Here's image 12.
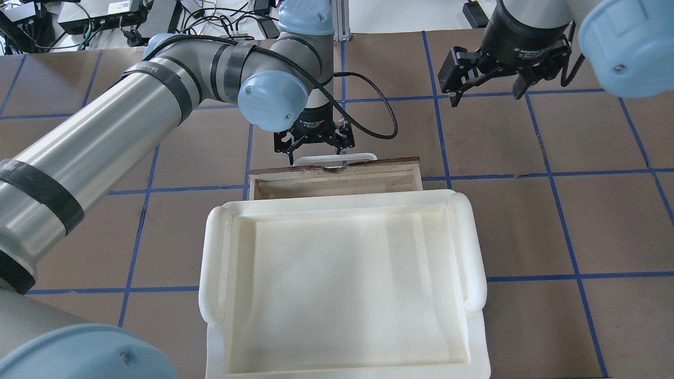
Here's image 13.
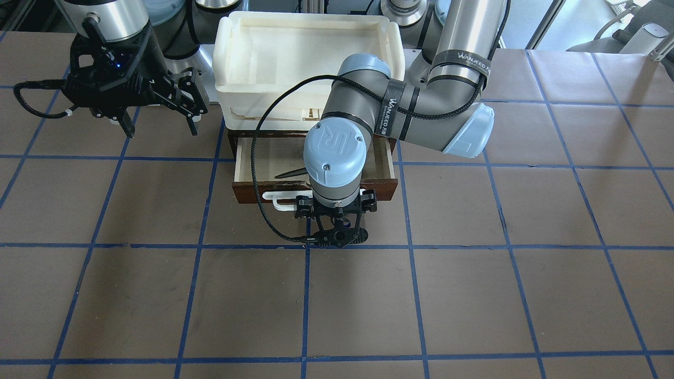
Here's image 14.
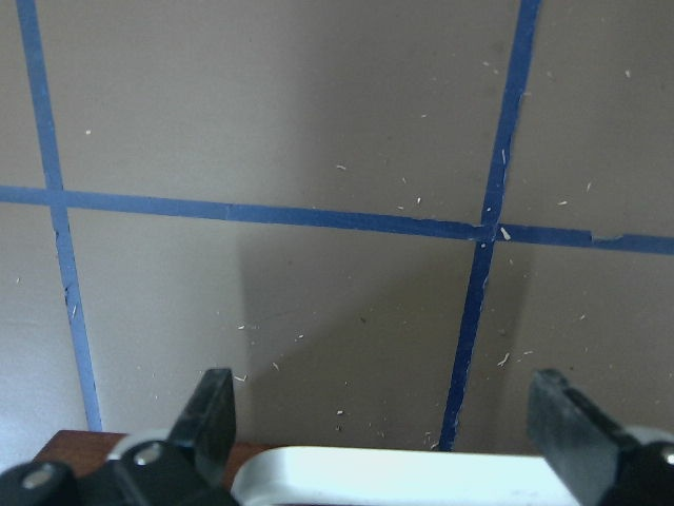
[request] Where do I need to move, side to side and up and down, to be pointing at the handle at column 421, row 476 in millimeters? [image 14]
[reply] right 14 millimetres / down 37 millimetres
